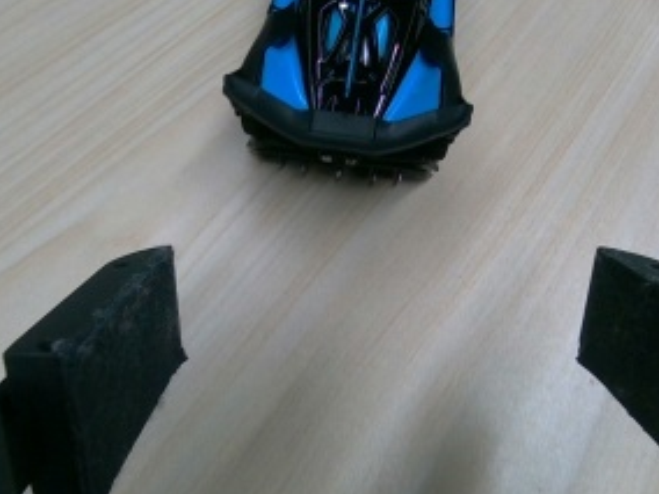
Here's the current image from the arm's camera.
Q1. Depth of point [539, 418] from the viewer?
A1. 13.0 cm

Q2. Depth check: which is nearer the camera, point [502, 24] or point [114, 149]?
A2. point [114, 149]

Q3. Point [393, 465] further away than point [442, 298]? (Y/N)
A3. N

